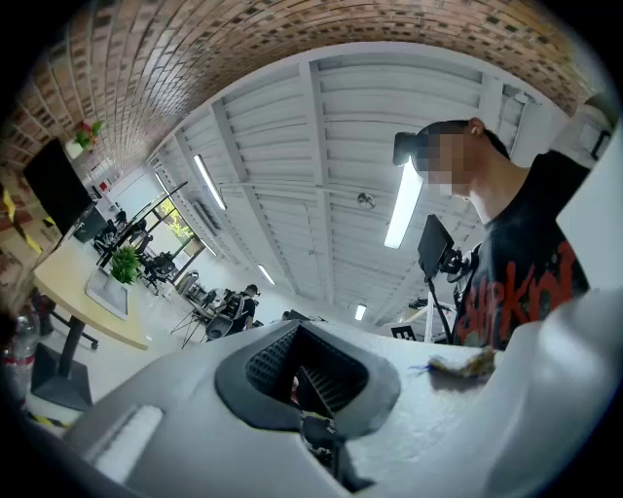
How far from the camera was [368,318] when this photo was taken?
14.628ft

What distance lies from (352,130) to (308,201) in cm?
121.4

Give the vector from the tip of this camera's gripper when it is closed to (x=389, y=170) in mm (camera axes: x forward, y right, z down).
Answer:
(1279, 839, -875)

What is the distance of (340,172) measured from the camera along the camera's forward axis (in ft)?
5.506

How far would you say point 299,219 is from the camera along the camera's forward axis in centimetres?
264.1

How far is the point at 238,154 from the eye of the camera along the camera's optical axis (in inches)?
79.88

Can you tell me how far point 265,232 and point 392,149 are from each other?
2.800 m

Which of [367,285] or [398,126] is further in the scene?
[367,285]

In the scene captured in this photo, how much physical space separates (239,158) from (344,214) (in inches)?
76.55

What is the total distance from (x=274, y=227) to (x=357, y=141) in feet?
7.822

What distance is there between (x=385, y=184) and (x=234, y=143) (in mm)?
2308

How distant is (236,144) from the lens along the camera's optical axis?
1918 mm

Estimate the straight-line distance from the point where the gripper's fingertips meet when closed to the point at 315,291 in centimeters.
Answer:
499.4

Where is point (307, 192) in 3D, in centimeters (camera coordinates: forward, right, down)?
(212.2, -7.6, -80.8)

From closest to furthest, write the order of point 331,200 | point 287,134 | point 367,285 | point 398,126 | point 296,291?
point 398,126 < point 287,134 < point 331,200 < point 367,285 < point 296,291

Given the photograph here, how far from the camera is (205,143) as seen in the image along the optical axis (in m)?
2.159

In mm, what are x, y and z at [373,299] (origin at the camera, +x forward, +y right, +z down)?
(3602, 1623, 1422)

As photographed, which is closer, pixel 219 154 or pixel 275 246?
pixel 219 154

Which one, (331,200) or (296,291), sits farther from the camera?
(296,291)

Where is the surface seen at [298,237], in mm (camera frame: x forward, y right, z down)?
(3101, -295, -170)

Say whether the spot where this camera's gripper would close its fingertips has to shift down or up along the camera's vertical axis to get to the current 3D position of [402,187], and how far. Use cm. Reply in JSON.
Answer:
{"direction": "up", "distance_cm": 52.7}

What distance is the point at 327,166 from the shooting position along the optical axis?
1629 millimetres

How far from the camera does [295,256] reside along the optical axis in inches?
148.43

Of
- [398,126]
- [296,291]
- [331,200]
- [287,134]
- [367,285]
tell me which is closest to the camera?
[398,126]

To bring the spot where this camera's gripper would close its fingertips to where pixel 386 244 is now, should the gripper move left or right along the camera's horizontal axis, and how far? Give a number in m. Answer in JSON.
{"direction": "right", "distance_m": 0.827}

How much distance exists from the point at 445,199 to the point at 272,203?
8.728ft

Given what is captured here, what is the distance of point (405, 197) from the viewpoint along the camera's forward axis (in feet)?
3.530
